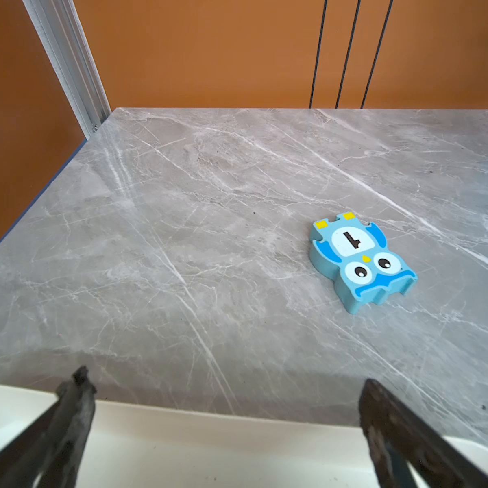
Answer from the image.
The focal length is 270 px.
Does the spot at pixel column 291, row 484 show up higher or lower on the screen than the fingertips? lower
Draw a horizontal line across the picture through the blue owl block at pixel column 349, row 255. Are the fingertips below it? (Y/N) Y
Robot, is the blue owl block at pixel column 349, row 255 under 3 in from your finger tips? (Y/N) N
